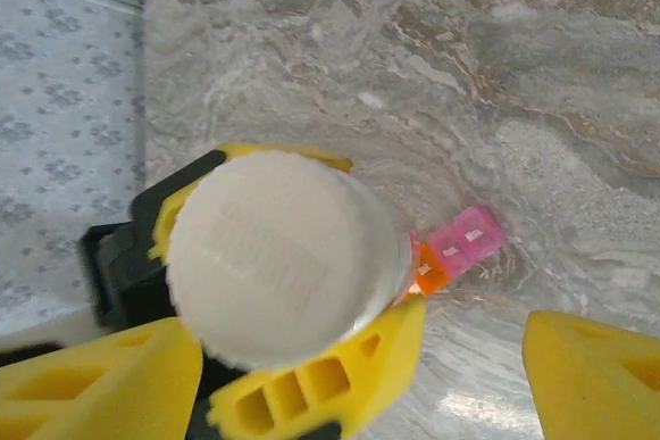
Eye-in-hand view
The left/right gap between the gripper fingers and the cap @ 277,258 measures 0.016 m left.
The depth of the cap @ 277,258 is 0.084 m.
